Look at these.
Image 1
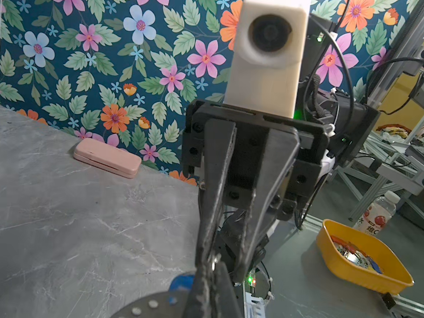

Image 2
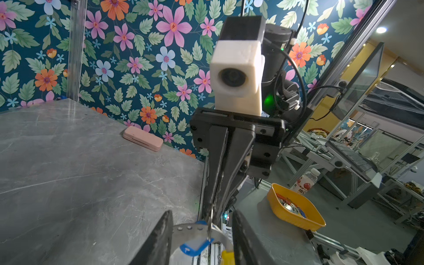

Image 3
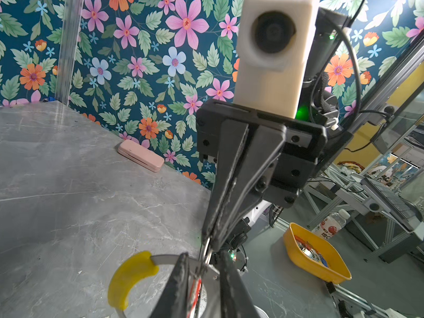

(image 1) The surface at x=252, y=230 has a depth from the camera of 4.9in.
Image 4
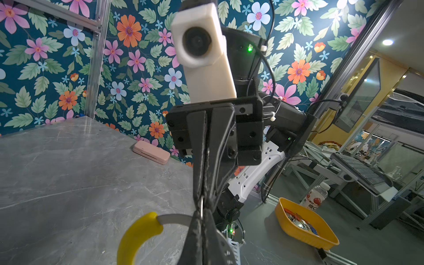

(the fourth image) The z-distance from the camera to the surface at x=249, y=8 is 22.6in.
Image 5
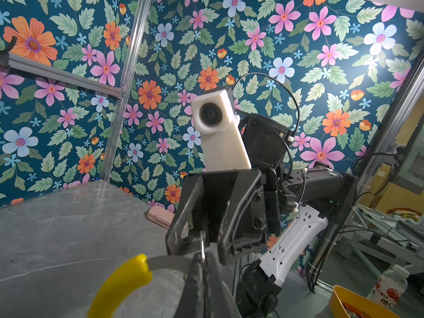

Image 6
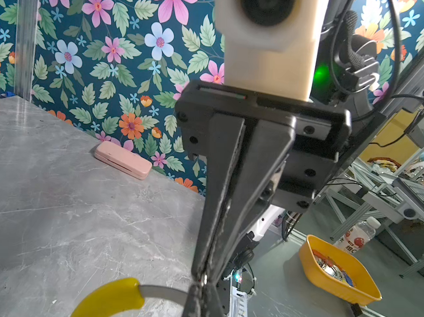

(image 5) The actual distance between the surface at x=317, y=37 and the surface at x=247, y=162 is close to 26.6in.
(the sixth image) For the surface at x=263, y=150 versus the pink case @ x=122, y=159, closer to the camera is the surface at x=263, y=150.
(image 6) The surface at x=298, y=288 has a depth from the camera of 24.3in.
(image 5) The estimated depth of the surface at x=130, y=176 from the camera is 34.7in.
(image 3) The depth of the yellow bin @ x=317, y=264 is 25.1in.
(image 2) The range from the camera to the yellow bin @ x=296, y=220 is 24.8in.
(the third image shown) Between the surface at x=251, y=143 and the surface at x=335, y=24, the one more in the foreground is the surface at x=251, y=143.
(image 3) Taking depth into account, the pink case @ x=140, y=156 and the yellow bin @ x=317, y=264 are 28.6in apart.
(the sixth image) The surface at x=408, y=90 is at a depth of 23.8in.
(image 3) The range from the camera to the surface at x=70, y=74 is 27.1in.
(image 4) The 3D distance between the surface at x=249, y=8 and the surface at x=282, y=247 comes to 34.2in.
